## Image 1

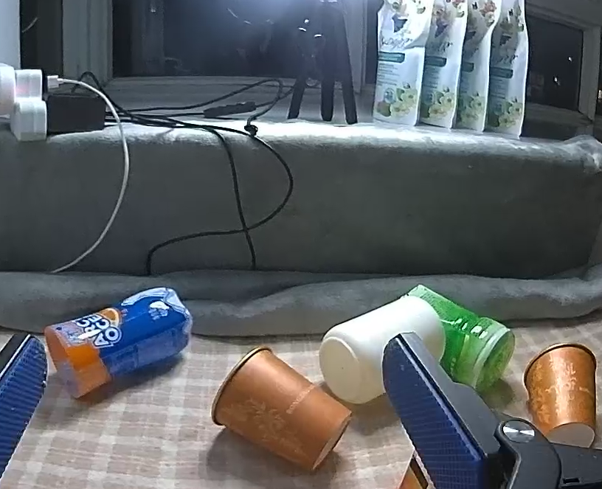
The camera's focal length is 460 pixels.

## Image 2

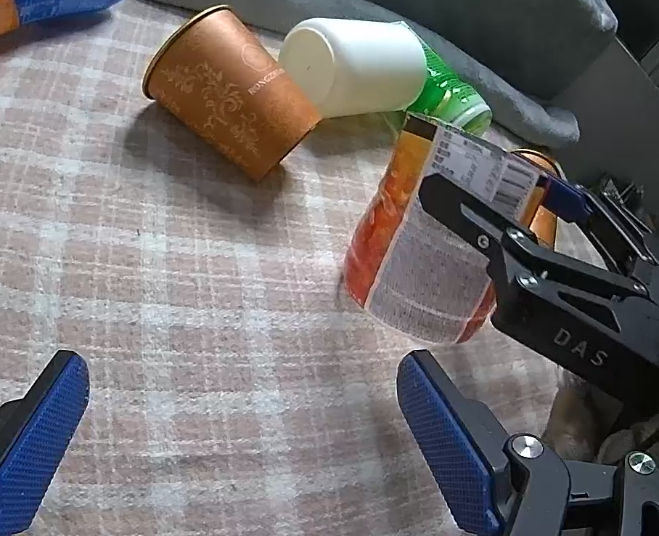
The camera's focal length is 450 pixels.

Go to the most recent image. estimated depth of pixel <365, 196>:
29.4 cm
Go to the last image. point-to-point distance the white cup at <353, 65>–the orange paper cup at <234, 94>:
9.4 cm
